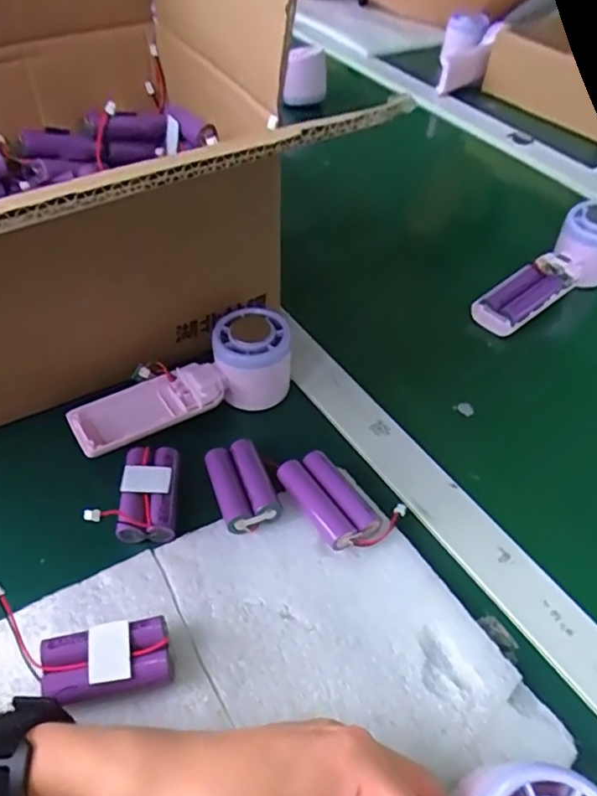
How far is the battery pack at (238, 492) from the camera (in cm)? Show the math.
Endpoints: (217, 447), (248, 531)
Real span ~ 5.8 cm
Span in pixels = sqrt((248 - 217)**2 + (531 - 447)**2) = 90 px
Focal length ~ 590 px
Depth = focal length * real span / span in pixels = 590 * 5.8 / 90 = 38.0 cm
